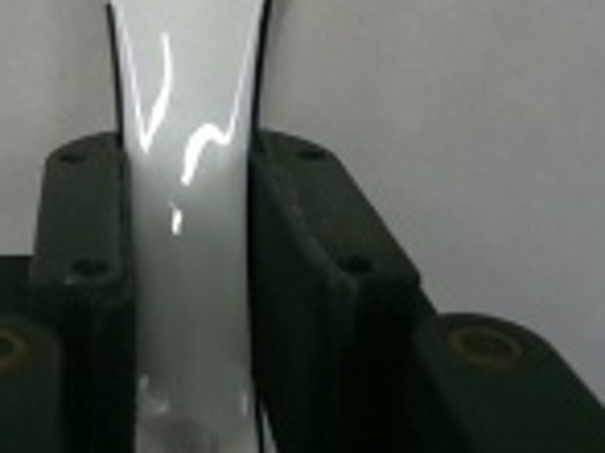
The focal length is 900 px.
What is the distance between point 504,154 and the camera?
12.2 cm

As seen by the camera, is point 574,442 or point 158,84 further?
point 158,84

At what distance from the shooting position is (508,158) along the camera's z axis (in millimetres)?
122

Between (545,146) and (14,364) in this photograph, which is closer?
(14,364)

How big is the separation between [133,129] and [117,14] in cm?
1.2

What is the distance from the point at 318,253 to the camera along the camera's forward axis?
0.077 meters

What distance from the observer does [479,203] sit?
121 mm

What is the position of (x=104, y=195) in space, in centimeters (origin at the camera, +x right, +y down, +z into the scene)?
(-1.9, -0.3, 8.2)

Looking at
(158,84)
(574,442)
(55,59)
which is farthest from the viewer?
(55,59)

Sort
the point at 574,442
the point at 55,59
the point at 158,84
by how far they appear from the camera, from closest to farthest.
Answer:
the point at 574,442, the point at 158,84, the point at 55,59

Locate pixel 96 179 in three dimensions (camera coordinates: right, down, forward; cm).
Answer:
(-2.0, -0.5, 8.5)

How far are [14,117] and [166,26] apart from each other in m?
0.031

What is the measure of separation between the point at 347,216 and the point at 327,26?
0.043 meters

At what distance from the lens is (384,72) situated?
119 millimetres

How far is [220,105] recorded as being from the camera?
90 mm

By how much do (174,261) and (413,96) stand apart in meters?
0.044

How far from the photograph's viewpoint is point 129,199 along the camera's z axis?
0.283 ft

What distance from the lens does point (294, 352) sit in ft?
0.267

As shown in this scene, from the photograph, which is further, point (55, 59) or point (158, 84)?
point (55, 59)

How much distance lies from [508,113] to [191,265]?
0.171 feet

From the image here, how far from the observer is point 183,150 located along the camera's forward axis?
0.090 metres

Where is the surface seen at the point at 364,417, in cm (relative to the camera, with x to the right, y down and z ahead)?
(0.4, 1.5, 7.7)

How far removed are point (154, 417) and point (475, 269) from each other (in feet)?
0.159
